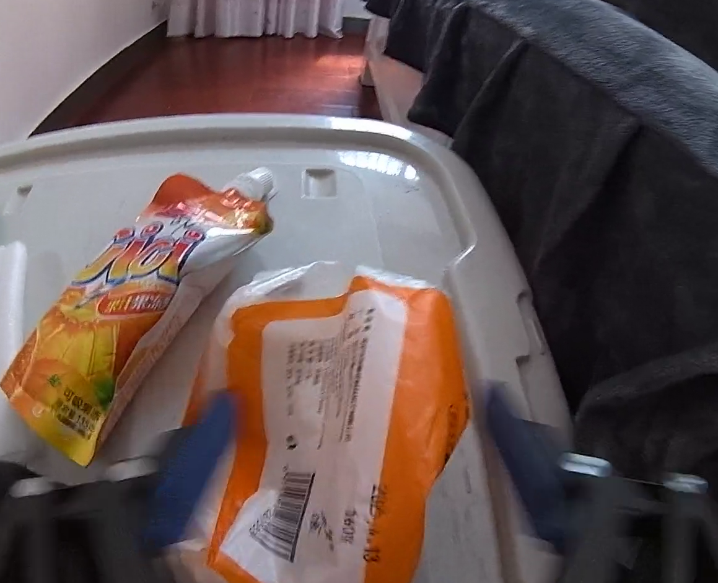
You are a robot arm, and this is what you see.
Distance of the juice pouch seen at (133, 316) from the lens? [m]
0.11 metres.
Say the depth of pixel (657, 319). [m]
0.11 metres.
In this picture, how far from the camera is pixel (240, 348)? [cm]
11 centimetres.
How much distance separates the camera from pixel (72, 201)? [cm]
19 centimetres.
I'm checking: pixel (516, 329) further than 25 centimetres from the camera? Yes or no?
No.
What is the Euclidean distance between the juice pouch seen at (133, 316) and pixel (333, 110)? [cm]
105 centimetres.
